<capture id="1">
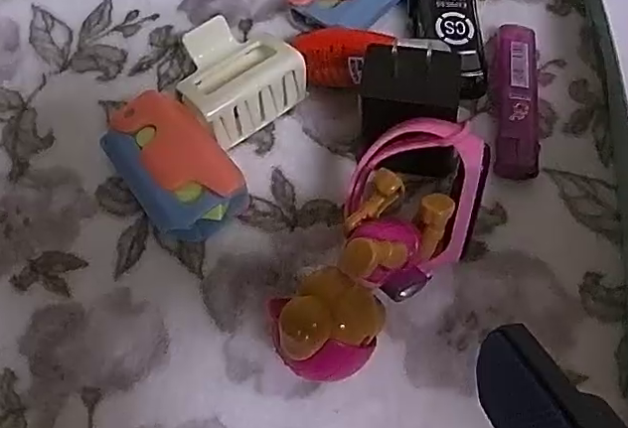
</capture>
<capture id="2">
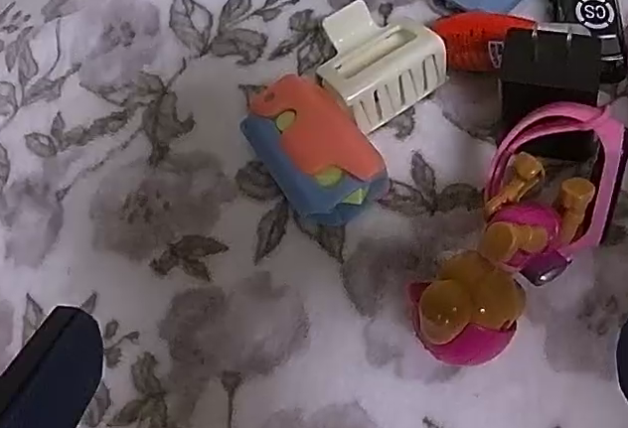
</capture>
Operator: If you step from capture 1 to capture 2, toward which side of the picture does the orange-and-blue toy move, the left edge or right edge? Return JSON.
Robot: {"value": "right edge"}
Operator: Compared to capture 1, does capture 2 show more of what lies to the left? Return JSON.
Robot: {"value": "yes"}
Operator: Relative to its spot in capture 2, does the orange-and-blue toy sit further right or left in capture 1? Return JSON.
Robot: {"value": "left"}
